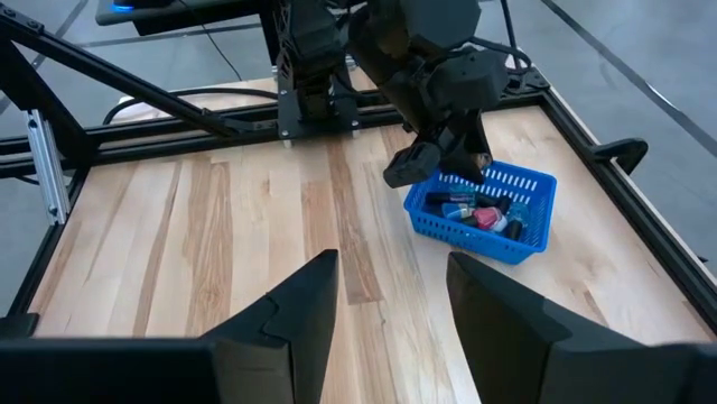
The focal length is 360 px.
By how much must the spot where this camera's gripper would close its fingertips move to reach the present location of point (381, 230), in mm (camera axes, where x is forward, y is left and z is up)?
(345, -16, -16)

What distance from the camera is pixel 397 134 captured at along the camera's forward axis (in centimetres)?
56.4

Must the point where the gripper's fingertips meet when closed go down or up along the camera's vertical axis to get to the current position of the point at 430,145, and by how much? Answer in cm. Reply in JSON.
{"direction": "up", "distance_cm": 7.1}

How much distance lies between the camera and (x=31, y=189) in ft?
1.723

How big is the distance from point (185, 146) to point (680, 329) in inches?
25.90

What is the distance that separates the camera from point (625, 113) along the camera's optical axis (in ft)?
6.162

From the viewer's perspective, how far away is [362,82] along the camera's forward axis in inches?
25.60

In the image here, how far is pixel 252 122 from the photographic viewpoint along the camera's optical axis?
563 millimetres

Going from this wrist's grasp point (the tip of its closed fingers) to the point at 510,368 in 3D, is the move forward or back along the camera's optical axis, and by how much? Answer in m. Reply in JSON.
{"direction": "back", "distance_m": 0.040}

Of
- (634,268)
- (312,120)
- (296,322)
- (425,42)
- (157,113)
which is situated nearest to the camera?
(296,322)

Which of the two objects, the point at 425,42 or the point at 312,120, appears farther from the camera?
the point at 312,120

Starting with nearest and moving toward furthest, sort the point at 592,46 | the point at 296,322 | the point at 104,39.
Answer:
the point at 296,322 → the point at 592,46 → the point at 104,39

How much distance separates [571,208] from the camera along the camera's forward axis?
0.462 meters

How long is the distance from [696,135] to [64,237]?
243.4cm

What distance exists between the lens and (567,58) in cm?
221.2

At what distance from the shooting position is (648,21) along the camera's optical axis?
2.435 metres

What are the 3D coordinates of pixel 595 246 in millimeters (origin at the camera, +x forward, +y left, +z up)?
(427, -279, -51)

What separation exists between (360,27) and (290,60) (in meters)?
0.174

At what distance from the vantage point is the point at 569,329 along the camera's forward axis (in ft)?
0.200

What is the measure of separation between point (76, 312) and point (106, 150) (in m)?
0.258

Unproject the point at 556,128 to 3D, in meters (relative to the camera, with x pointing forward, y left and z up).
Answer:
(0.554, -0.302, 0.114)

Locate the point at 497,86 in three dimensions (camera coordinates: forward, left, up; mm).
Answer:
(308, -118, 99)

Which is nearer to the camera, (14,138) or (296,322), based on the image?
(296,322)

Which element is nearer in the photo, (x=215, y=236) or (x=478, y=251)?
(x=478, y=251)

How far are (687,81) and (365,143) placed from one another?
2417mm

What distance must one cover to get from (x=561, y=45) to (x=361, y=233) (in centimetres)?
249.8

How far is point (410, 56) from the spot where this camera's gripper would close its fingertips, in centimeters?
25.2
